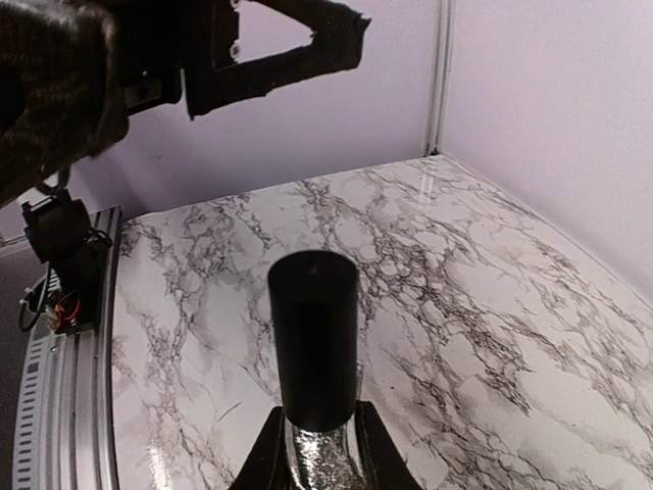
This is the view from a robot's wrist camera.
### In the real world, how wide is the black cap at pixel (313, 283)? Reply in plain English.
To grasp the black cap at pixel (313, 283), the gripper must open about 1.4 cm.

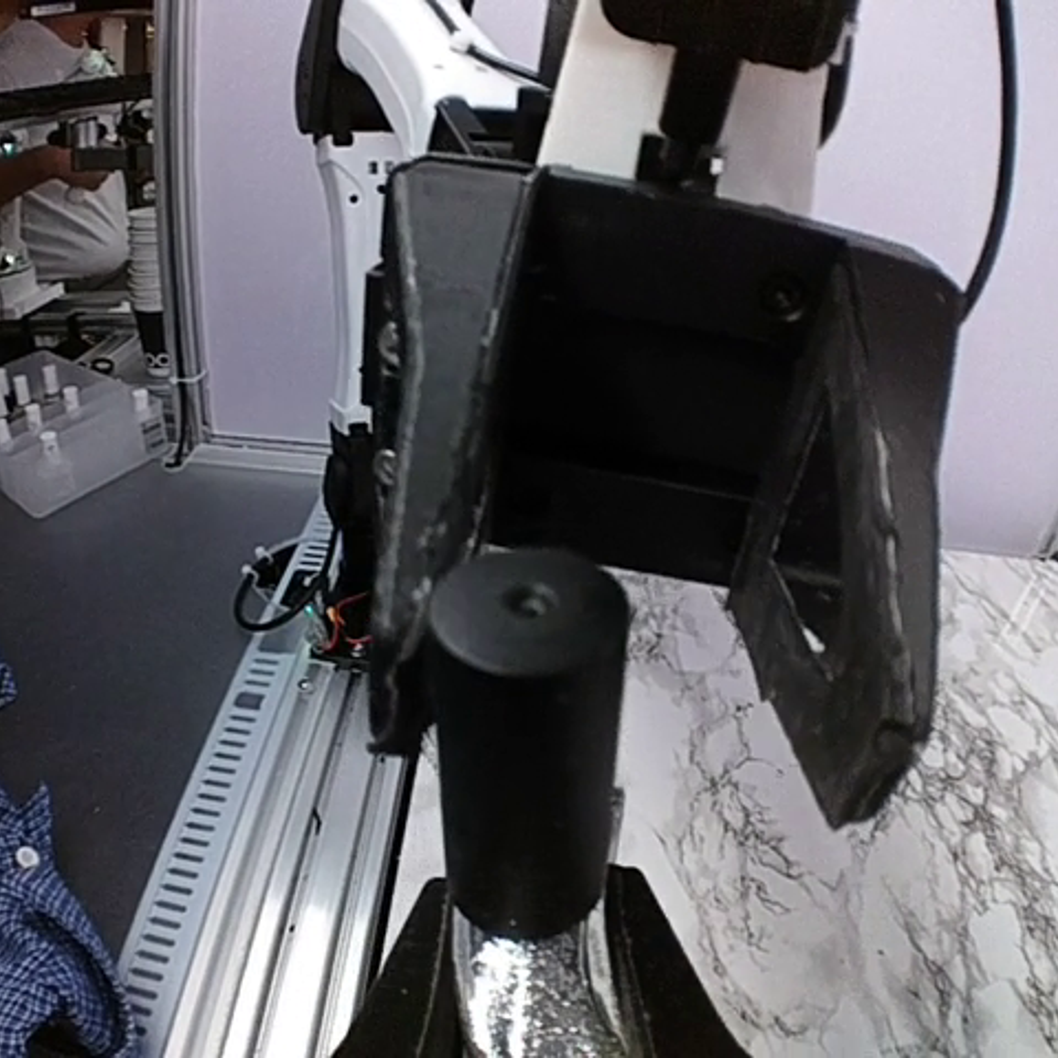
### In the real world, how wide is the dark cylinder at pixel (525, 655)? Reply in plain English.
To grasp the dark cylinder at pixel (525, 655), the gripper must open about 1.3 cm.

